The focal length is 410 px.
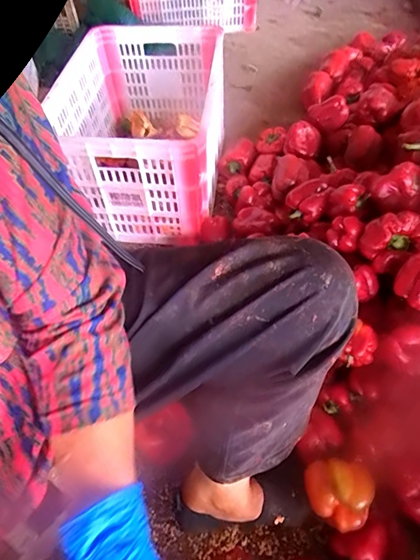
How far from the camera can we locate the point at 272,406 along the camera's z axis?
0.42 metres

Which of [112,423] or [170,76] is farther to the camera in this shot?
[170,76]

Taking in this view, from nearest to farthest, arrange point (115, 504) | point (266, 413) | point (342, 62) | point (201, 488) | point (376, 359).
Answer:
point (115, 504), point (266, 413), point (201, 488), point (376, 359), point (342, 62)

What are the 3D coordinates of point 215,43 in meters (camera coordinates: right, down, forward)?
(0.014, -0.582, 1.009)

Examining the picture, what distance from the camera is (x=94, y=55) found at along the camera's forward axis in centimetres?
107.6

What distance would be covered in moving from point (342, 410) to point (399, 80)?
0.95 metres

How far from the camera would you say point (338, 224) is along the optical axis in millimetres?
760

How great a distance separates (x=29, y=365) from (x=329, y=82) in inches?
46.59

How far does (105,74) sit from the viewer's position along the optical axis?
1.14 meters

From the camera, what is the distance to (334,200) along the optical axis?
31.54 inches

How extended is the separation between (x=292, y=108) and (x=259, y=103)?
0.14 m

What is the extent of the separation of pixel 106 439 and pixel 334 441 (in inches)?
17.58

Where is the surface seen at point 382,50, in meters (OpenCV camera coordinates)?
(0.535, -0.710, 1.266)

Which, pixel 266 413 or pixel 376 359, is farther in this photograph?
pixel 376 359

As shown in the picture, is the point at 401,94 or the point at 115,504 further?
the point at 401,94

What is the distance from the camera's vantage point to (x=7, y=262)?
251mm

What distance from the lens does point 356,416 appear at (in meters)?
0.64

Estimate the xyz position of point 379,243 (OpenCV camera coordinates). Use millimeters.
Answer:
(286, -62, 692)

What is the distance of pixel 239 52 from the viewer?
146.2 centimetres

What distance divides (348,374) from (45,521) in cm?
52.9

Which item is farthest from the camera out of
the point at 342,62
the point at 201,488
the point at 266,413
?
the point at 342,62

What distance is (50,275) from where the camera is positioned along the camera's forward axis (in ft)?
0.95

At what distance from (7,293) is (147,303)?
13.6 cm
